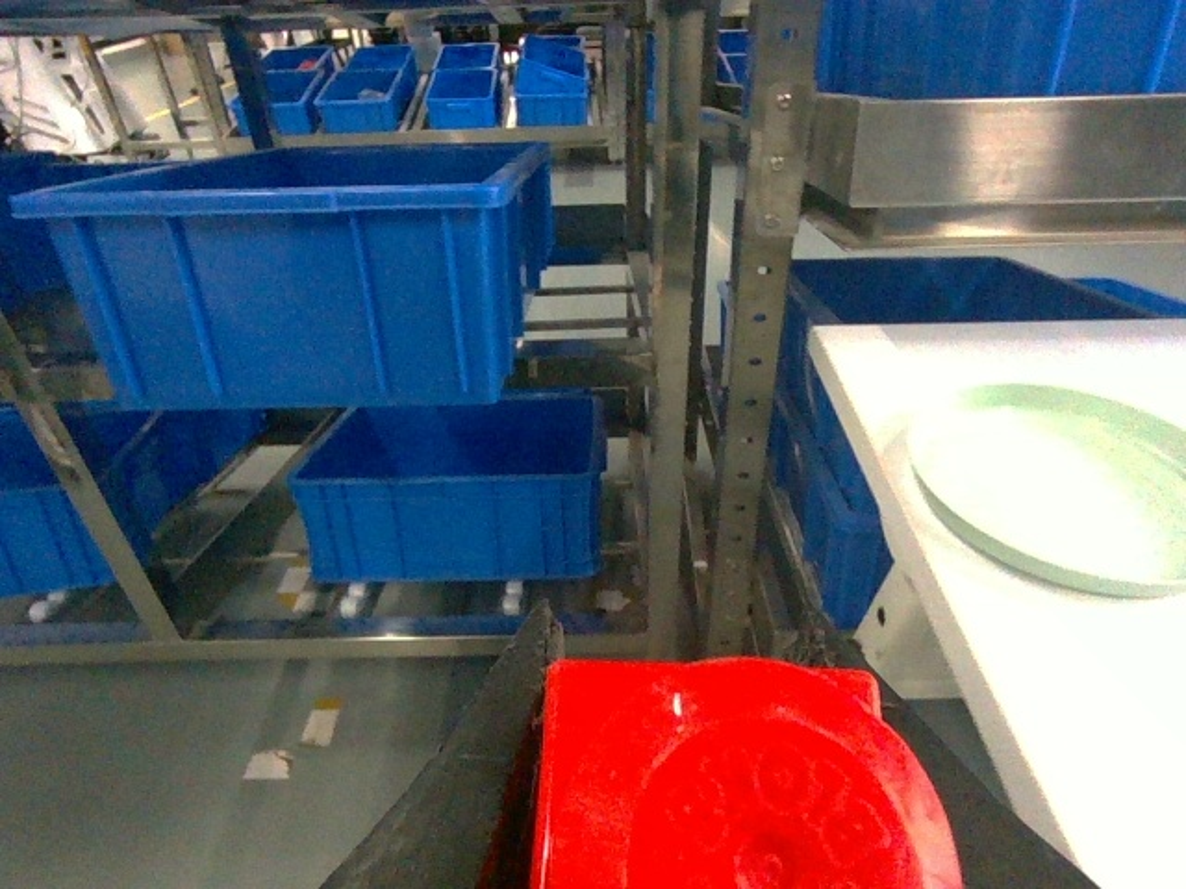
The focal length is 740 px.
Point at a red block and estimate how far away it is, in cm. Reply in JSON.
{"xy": [738, 773], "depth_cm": 6.2}
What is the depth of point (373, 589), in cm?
110.9
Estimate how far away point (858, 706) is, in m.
0.072
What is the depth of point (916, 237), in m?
0.575
